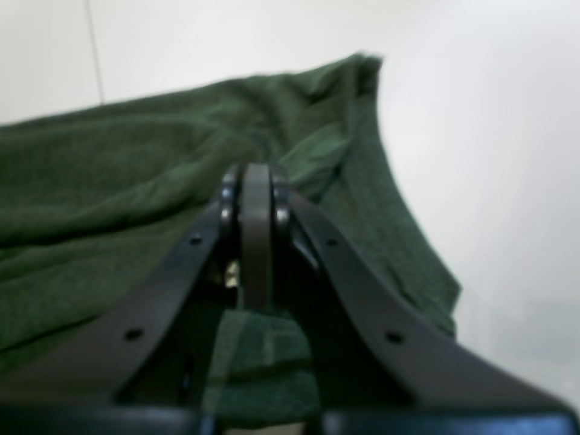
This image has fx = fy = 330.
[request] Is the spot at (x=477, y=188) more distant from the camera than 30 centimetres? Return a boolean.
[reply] False
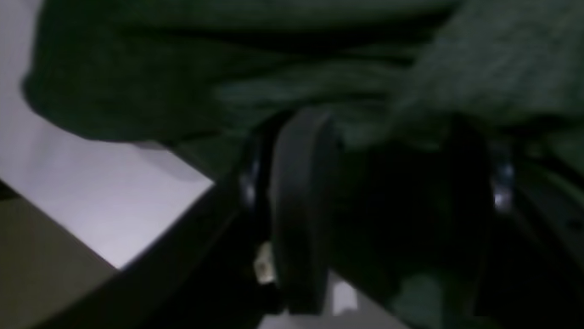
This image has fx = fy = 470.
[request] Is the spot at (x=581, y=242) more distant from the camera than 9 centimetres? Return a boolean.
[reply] False
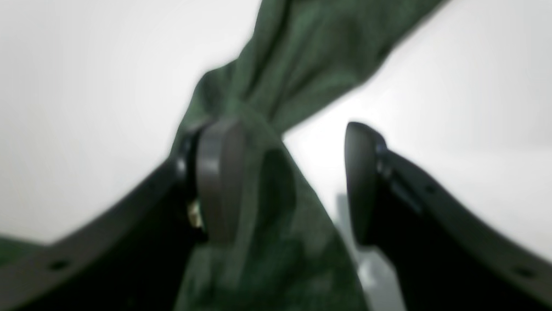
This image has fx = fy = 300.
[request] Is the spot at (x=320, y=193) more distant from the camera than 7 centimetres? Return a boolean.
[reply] True
